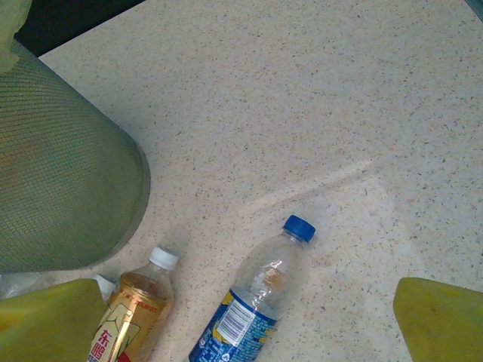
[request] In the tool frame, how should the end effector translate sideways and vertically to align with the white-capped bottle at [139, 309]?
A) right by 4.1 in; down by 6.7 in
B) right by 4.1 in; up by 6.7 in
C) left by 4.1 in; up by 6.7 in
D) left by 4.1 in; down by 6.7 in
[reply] D
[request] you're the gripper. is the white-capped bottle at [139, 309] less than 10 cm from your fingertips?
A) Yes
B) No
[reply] B
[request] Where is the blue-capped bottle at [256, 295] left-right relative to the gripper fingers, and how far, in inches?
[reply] right by 0.4 in
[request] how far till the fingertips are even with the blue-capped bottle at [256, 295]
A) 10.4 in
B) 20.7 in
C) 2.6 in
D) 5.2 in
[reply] D
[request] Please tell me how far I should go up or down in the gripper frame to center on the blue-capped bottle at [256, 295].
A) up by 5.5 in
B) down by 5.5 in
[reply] B
